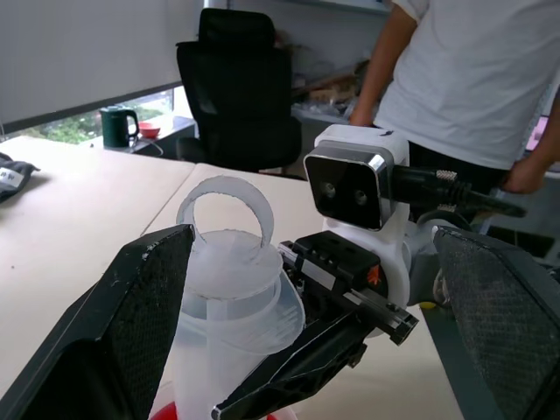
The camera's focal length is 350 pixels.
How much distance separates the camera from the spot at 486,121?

Roughly 0.880 m

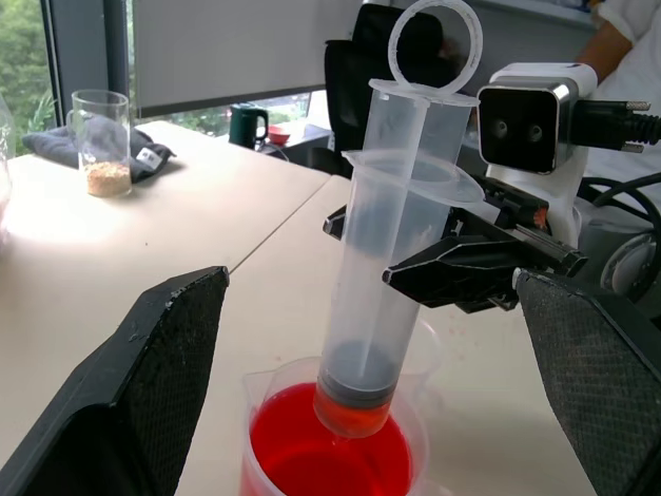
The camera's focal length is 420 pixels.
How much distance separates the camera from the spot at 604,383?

Roughly 0.068 m

